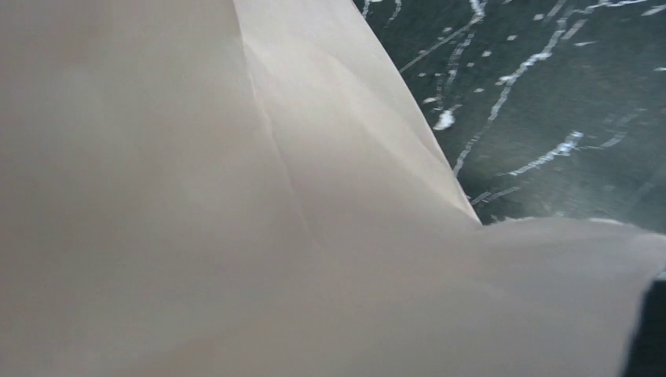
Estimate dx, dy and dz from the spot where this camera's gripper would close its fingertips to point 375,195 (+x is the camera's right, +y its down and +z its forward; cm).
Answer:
(2.5, -1.6, -1.2)

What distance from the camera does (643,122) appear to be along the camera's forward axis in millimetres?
117

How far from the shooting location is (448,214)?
0.447ft

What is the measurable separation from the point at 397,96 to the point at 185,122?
0.330 ft

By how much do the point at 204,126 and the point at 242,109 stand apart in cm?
2.0

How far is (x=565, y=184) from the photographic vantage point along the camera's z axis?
0.126 meters

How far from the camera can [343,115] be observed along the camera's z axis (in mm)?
146

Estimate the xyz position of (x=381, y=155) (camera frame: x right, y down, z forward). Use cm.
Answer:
(2.0, -1.5, 14.1)

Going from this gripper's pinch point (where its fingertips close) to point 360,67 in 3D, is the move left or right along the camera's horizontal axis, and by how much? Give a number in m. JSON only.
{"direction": "right", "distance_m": 0.020}

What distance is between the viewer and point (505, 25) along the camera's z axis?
0.441 feet

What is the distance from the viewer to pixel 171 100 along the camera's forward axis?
0.165m

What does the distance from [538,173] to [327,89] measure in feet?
0.301

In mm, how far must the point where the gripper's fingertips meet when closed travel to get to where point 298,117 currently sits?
51

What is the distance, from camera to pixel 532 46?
13.1 cm

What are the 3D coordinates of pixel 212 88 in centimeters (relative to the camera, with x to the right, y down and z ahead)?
(-5.9, -5.0, 16.4)

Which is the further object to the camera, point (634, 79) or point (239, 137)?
point (239, 137)

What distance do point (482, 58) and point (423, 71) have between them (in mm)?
24

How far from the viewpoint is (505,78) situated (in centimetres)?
13.4

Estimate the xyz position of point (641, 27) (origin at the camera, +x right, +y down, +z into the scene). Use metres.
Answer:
(0.107, -0.057, 0.118)

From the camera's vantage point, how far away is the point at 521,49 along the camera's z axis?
0.433 ft

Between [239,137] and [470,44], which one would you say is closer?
[470,44]

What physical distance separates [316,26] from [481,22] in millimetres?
70

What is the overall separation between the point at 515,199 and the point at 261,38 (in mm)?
133

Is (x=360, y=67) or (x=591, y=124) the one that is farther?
(x=360, y=67)
